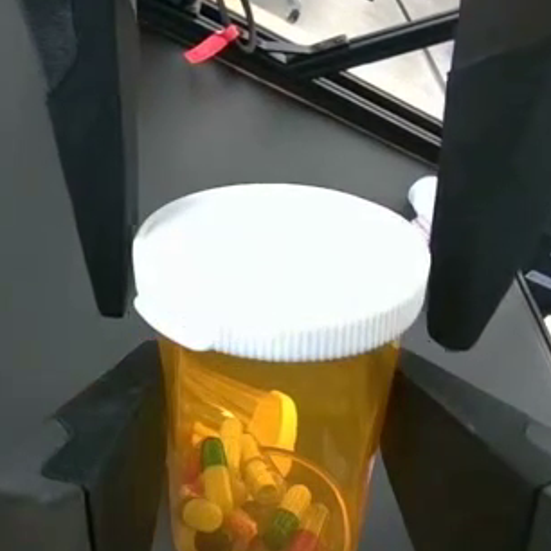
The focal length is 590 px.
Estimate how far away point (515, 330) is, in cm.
44.9
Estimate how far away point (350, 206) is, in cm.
10.0
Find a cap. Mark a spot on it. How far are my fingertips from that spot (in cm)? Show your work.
Where the fingertips would meet: at (273, 368), depth ~ 11.0 cm
Cap: at (283, 267), depth ~ 8.4 cm
Forward = object depth - fingertip depth = 8.4 - 11.0 = -2.6 cm
Right of the fingertips ~ -0.1 cm
Down from the fingertips ~ -1.9 cm
Distance = sqrt(forward**2 + right**2 + down**2) = sqrt((-2.6)**2 + (-0.1)**2 + (-1.9)**2) = 3.2 cm
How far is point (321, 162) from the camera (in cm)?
48.5
